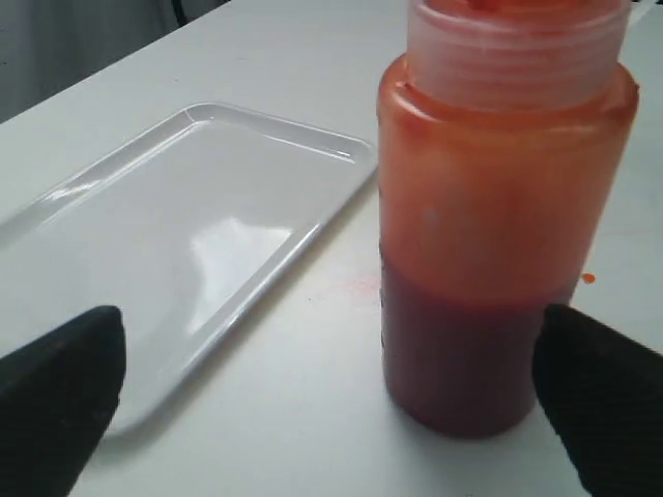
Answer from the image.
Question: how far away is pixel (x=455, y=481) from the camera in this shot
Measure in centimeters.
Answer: 20.4 centimeters

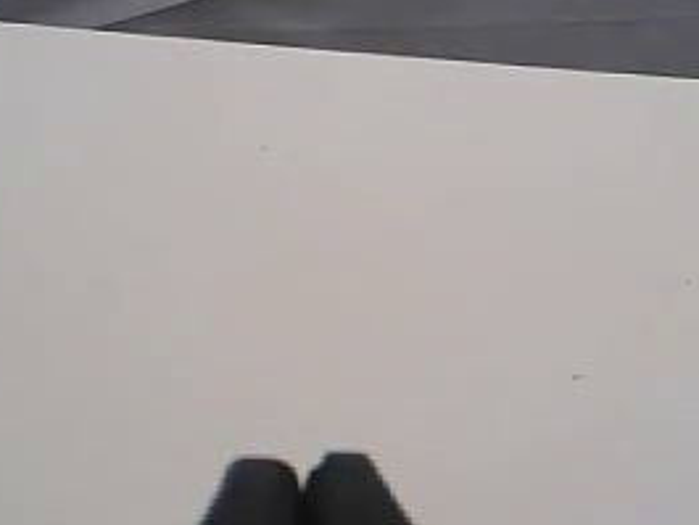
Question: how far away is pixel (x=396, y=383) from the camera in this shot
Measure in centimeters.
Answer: 43.9 centimeters

